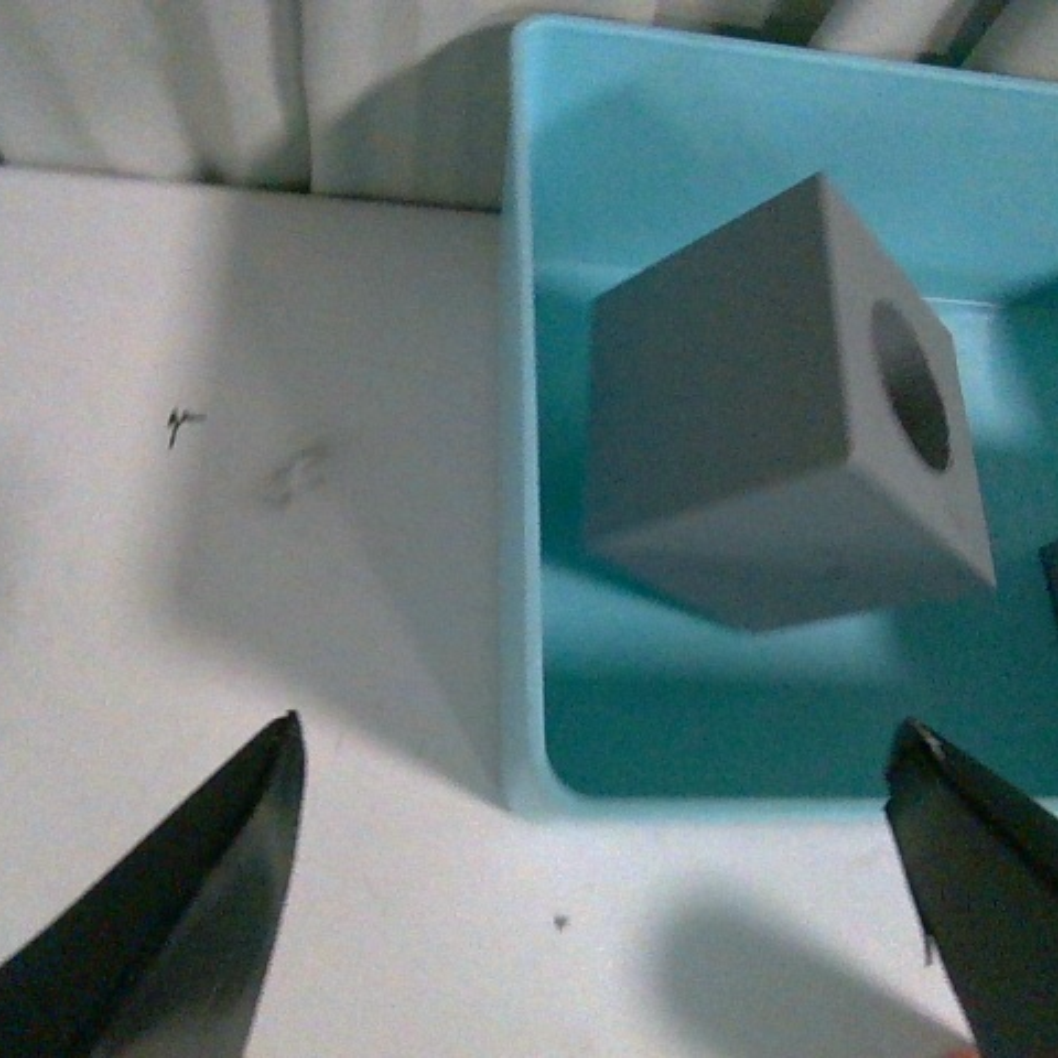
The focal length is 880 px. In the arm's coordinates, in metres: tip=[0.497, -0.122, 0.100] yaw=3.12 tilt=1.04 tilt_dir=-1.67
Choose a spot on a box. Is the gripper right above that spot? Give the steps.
Box: at (1023, 270)
Where the gripper would land: (433, 909)
Gap right in the image ≈ 0.237 m
Gap up in the image ≈ 0.255 m
Image right, in the arm's axes = (cos(yaw), sin(yaw)) = (cos(3.12), sin(3.12)) = (-1.000, 0.022)
Image up, in the arm's axes = (-sin(yaw), cos(yaw)) = (-0.022, -1.000)
Move = gap right × image right + gap up × image up = 0.237 × (-1.000, 0.022) + 0.255 × (-0.022, -1.000) = (-0.243, -0.250) m
New position = tip + move = (0.497, -0.122) + (-0.243, -0.250) = (0.254, -0.372) m
Length of the move = √((-0.243)² + (-0.250)²) = 0.349 m
Lined up (within 0.02 m)? 0.349 ≥ 0.02, so no
